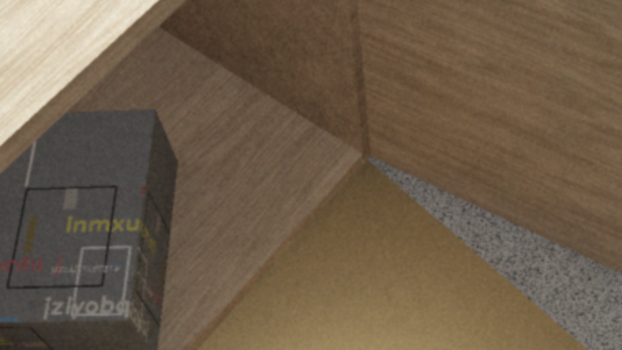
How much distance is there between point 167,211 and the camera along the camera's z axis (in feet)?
2.37

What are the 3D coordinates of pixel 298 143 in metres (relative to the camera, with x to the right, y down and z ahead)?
(-0.010, -0.025, 0.761)

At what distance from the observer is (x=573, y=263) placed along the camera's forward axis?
2.283 feet

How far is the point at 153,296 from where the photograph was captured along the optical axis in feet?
2.21

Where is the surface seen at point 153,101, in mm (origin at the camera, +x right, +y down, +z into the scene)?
(-134, -63, 799)

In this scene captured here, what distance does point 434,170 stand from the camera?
72.0 cm

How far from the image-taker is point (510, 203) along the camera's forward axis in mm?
694

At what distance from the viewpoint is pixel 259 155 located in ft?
2.49

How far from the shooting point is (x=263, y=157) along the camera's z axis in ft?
2.49

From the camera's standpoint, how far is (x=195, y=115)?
787 millimetres

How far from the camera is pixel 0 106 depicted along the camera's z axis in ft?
1.39

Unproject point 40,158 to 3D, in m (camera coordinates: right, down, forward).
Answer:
(-0.198, -0.012, 0.686)
